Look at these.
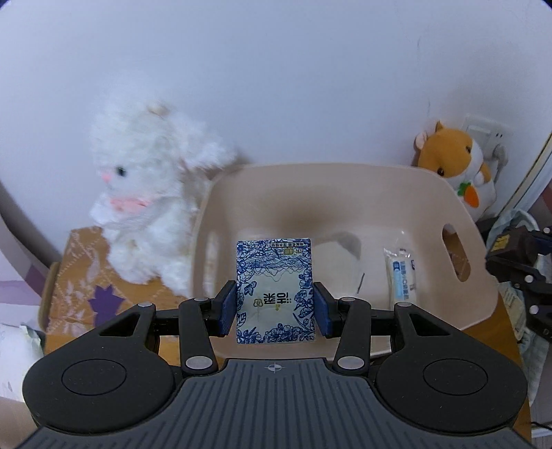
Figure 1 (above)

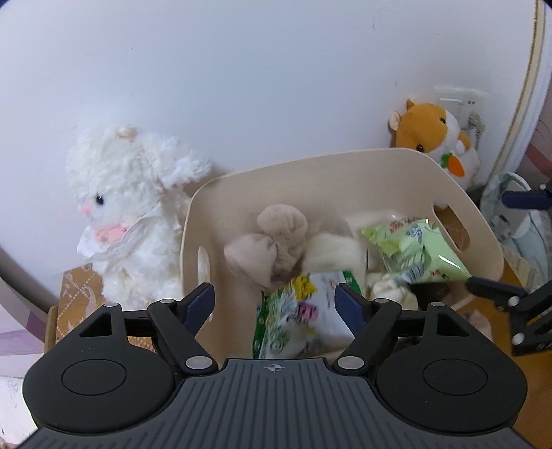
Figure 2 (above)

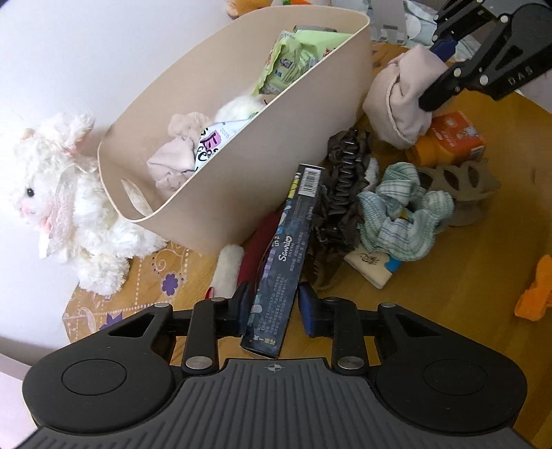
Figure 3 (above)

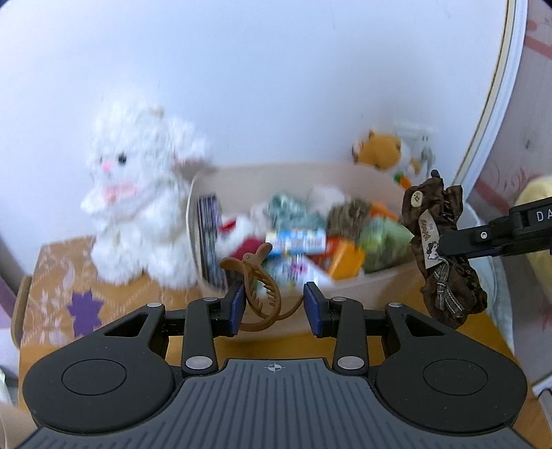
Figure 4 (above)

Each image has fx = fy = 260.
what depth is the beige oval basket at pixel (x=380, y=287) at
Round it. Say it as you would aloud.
Twenty-five centimetres.
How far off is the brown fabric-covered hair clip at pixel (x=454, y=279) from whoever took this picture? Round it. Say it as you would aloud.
Eighteen centimetres.
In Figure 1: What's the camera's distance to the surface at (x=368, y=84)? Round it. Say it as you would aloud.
Twenty-three centimetres.
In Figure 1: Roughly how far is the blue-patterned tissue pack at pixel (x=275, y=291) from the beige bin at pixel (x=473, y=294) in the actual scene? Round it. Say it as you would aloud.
Twenty-five centimetres.
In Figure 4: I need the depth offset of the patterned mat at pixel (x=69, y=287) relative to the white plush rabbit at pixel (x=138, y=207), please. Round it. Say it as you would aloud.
Four centimetres.
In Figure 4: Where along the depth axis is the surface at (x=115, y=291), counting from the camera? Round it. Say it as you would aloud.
Thirty centimetres.
